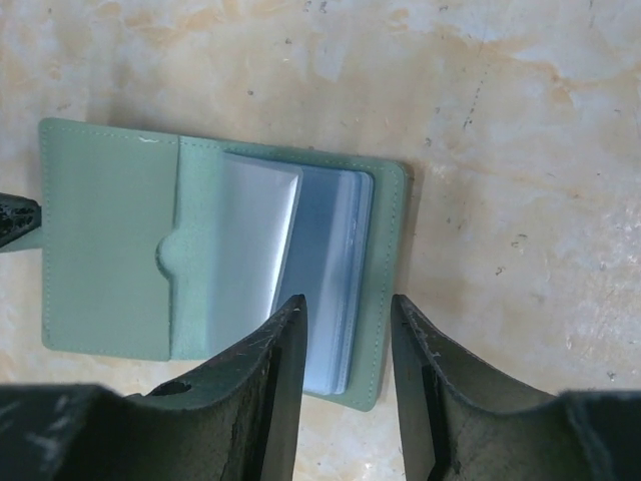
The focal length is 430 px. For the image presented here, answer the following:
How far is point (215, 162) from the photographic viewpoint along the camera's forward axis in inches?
7.36

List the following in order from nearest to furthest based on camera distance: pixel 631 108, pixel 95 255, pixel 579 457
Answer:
1. pixel 579 457
2. pixel 631 108
3. pixel 95 255

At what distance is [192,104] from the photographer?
199 mm

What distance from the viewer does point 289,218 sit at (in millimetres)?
175

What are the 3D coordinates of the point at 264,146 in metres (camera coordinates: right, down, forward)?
(-0.023, -0.039, 0.186)

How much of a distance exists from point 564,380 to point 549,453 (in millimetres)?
144

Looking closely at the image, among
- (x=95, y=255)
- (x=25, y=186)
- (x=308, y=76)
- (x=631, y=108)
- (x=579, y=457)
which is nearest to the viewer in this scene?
(x=579, y=457)

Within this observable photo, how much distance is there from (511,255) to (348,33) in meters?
0.10

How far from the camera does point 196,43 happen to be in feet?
0.63

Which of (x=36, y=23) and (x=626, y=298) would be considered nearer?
(x=626, y=298)

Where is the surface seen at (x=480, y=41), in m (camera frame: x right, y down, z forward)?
(0.057, -0.071, 0.149)

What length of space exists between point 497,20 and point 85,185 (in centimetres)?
17.5

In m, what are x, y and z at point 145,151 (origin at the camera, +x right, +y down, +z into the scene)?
(-0.072, -0.037, 0.187)

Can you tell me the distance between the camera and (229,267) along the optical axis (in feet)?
0.62

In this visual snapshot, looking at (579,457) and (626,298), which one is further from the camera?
(626,298)

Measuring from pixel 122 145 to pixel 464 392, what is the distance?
0.559 feet

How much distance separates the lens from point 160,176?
0.19m

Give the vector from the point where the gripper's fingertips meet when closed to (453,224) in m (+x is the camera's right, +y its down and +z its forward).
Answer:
(0.041, -0.027, 0.013)

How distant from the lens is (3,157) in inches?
9.81

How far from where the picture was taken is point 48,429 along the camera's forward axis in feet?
0.11

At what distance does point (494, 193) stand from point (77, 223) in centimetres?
17.2

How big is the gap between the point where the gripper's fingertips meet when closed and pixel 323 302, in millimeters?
29

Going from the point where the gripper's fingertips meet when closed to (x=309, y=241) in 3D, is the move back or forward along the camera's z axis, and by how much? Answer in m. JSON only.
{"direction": "forward", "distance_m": 0.026}

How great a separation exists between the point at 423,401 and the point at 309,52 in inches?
5.67

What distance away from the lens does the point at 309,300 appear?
0.583 ft

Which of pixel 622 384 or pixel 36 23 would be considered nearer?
pixel 622 384

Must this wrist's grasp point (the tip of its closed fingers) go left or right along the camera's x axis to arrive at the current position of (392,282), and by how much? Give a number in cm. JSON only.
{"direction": "right", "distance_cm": 1.9}
